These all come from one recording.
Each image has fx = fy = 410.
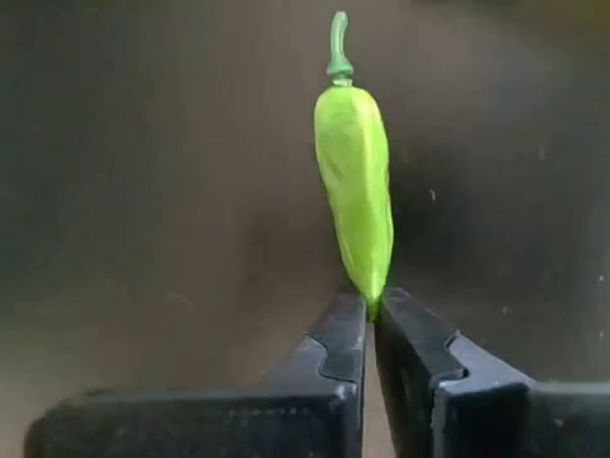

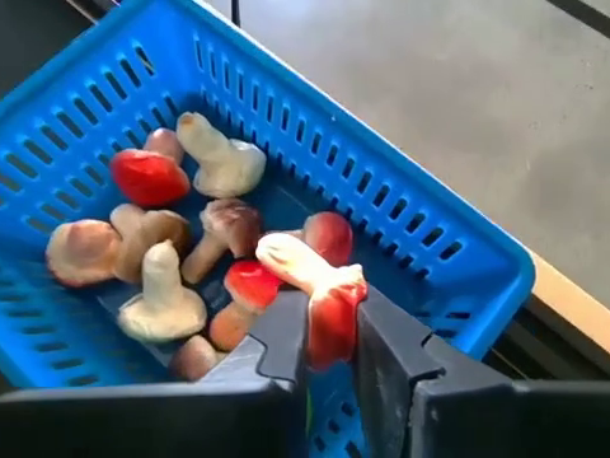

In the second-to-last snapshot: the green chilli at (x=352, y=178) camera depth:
4.1 inches
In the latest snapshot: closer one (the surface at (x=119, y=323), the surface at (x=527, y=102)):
the surface at (x=119, y=323)
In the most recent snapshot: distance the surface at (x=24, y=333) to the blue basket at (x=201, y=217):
2.6 inches
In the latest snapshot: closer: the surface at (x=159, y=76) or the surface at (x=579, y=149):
the surface at (x=159, y=76)
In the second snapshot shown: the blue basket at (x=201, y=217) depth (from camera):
6.1 inches
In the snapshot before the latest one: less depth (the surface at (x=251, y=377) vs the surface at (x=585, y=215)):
the surface at (x=585, y=215)
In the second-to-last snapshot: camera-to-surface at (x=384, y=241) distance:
4.2 inches
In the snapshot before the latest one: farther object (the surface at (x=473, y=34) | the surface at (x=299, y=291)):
the surface at (x=299, y=291)
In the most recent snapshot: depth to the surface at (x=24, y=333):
4.5 inches
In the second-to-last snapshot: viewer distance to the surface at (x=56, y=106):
5.5 inches
